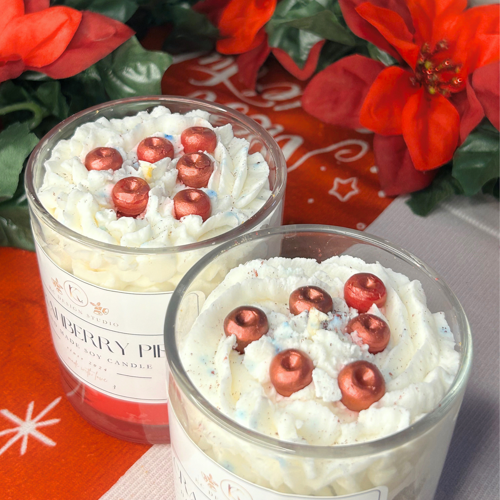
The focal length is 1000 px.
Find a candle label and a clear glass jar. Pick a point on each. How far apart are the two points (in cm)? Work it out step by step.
Candle label: pixel (108, 334), depth ≈ 30.7 cm
Clear glass jar: pixel (125, 286), depth ≈ 29.9 cm
Gap across the image ≈ 1.6 cm
Depth gap = 30.7 - 29.9 = 0.8 cm
Straight-line distance = √(gap across the image² + depth gap²) = √(1.6² + 0.8²) = 1.8 cm
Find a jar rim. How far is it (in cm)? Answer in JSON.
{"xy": [299, 446], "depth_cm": 24.0}
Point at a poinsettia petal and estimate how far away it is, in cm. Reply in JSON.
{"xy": [89, 44], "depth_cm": 39.0}
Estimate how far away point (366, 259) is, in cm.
29.4
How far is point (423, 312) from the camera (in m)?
0.278
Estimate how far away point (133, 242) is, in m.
0.297
